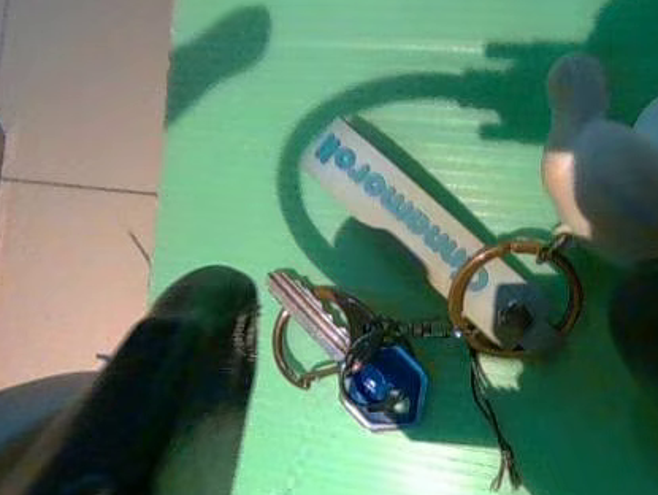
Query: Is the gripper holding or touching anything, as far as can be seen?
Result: The dark finger at the lower left isn't clearly holding anything, and it's hard to tell whether the pale item at the right edge is being held.
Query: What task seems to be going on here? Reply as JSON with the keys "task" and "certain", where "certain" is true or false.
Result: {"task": "reaching for or handling a bunch of keys", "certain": false}
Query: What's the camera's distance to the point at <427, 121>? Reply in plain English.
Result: 14.0 cm.
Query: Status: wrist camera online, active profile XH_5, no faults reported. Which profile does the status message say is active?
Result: The active profile is XH_5.
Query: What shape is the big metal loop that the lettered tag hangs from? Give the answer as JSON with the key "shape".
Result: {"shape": "round ring"}
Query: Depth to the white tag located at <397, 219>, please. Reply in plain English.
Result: It's 13.3 cm away.
